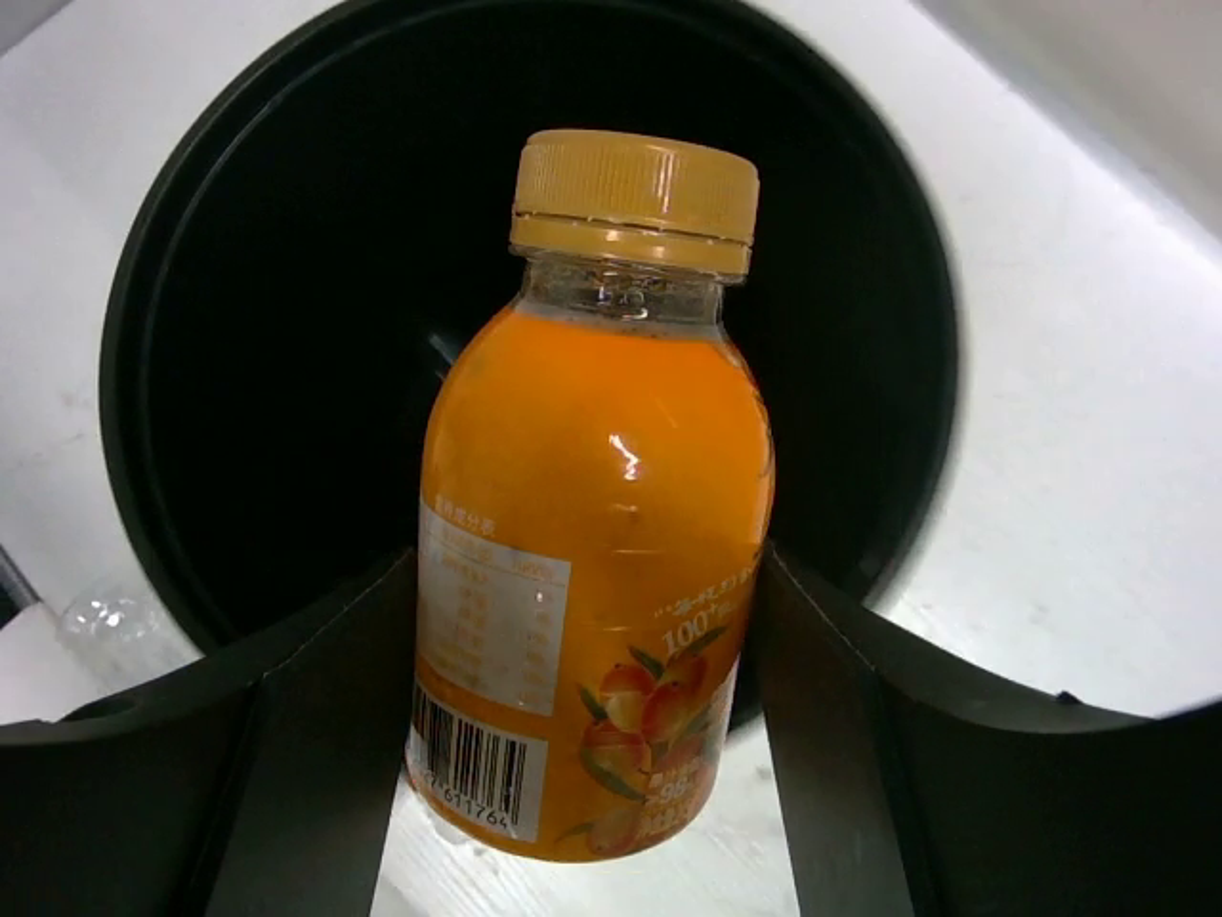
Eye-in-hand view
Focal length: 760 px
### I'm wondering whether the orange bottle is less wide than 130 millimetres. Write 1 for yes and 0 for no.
1

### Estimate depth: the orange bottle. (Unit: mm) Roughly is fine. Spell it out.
One hundred seven millimetres.

